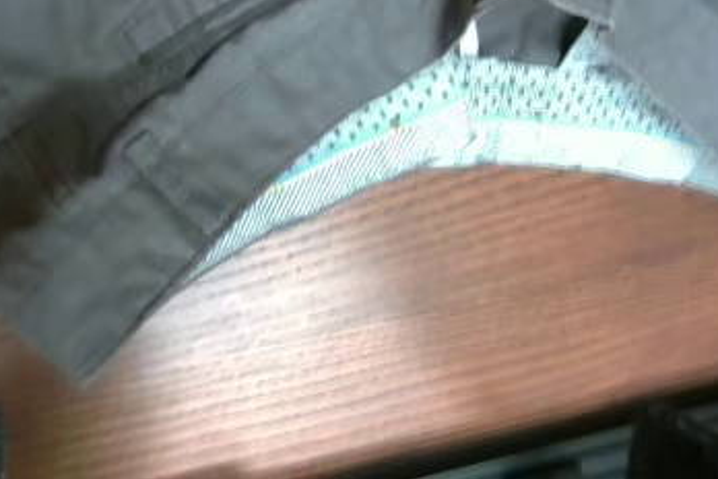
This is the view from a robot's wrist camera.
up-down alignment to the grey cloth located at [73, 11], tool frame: up 24 mm
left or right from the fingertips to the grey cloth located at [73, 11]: left
